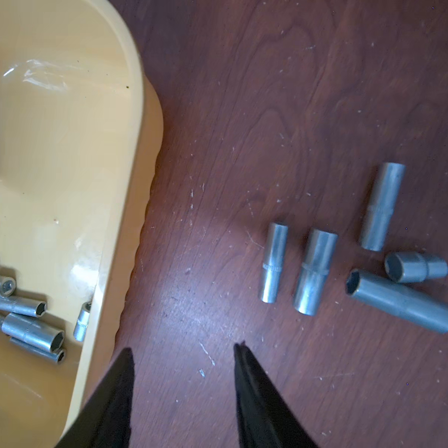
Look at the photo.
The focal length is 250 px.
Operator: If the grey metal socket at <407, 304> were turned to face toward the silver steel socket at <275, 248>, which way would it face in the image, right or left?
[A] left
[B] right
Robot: A
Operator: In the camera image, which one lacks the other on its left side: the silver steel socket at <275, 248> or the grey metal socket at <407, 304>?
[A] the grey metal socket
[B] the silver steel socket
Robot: B
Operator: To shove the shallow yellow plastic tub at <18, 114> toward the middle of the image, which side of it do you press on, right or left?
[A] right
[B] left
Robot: B
